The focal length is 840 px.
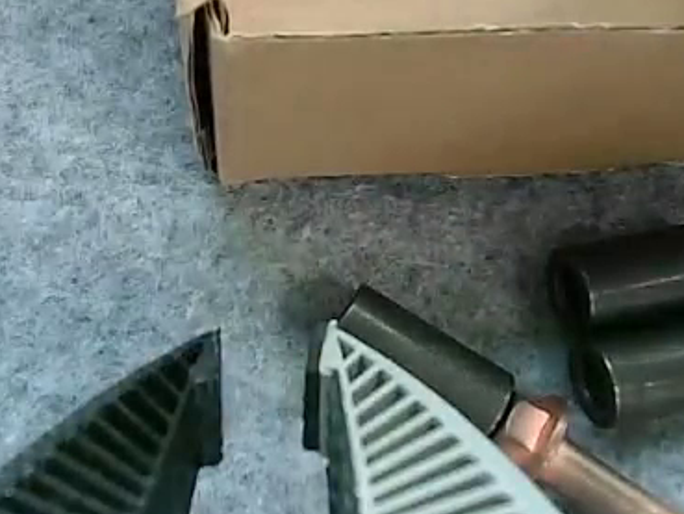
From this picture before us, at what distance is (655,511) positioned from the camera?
158 mm

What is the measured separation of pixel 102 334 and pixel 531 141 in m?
0.09

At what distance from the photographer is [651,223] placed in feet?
0.61

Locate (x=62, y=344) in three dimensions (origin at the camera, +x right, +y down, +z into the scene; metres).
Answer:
(-0.056, 0.017, 0.163)

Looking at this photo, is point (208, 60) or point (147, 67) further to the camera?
point (147, 67)

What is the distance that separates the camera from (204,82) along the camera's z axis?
0.434 ft

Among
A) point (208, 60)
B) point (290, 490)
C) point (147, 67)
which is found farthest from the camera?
point (147, 67)

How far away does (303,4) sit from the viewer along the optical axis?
189mm

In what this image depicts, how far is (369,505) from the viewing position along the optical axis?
0.10 m

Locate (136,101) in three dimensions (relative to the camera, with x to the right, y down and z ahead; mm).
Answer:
(-45, -34, 179)

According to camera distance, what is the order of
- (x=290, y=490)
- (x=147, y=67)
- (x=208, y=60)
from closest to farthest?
(x=208, y=60) → (x=290, y=490) → (x=147, y=67)

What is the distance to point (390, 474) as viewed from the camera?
10.0 cm

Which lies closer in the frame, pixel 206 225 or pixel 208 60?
pixel 208 60

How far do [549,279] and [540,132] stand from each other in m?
0.03

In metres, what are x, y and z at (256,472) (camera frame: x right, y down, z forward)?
(-0.016, 0.041, 0.161)

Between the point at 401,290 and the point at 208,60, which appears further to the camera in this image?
the point at 401,290

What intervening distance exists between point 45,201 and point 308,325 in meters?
0.06

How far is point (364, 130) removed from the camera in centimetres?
15.2

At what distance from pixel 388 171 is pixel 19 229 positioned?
78 millimetres

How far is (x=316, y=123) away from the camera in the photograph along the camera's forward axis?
5.78 inches

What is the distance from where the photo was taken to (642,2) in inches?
7.81

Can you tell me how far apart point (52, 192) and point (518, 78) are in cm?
9.7

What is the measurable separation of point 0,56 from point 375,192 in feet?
0.29
